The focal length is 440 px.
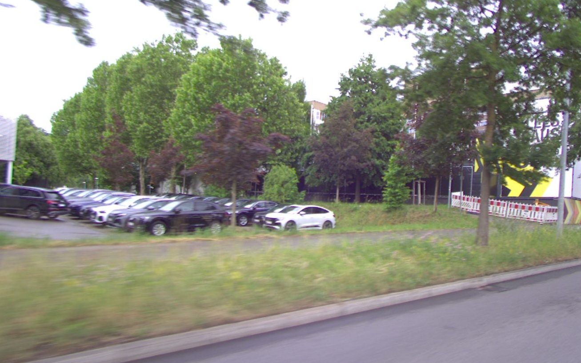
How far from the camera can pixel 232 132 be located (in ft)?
56.1

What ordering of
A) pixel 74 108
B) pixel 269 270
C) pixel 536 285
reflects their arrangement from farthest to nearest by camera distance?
pixel 74 108
pixel 536 285
pixel 269 270

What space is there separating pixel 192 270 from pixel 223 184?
1730cm

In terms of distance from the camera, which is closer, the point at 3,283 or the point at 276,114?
the point at 3,283

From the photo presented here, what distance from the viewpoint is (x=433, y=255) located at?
8789 millimetres

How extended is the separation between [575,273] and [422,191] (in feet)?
85.9

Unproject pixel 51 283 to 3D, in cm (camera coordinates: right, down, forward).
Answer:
(-301, 124, 565)

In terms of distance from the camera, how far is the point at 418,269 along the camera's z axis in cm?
798

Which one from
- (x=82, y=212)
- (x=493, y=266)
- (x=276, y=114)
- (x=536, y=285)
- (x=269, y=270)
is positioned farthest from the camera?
(x=276, y=114)

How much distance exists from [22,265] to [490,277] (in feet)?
26.3

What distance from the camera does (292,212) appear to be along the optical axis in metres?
24.5

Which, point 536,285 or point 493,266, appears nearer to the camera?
point 536,285

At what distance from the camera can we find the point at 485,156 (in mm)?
10954

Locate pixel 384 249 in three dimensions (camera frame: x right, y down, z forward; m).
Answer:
(2.05, 1.42, 9.42)

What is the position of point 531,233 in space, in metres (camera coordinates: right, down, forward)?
(7.10, 1.48, 12.65)

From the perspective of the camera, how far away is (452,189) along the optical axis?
29.7m

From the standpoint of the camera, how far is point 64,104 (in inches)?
2878

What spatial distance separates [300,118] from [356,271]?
33.7m

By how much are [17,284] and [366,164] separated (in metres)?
25.8

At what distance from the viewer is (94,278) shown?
18.4 feet

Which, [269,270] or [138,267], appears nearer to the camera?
[138,267]

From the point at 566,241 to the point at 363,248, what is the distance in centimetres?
793

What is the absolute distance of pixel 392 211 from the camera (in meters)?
26.6
